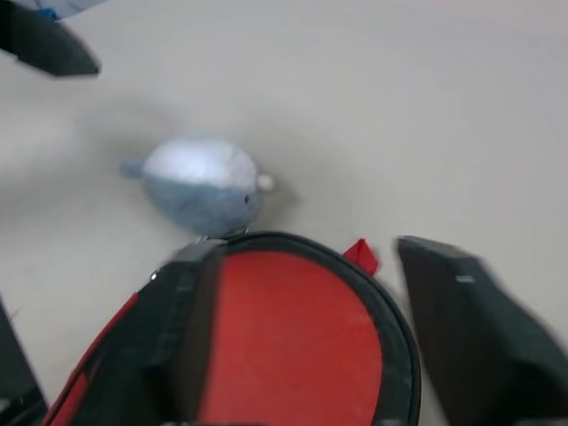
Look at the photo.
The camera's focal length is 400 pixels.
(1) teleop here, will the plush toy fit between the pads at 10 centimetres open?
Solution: yes
